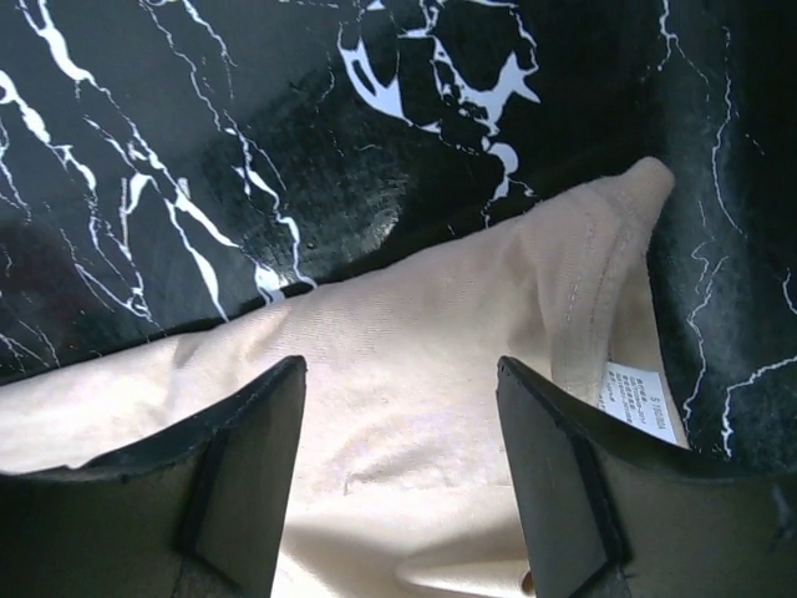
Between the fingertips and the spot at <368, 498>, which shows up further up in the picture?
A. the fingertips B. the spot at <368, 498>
A
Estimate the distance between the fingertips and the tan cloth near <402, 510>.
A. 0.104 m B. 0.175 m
A
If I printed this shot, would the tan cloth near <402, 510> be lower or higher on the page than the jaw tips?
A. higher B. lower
B
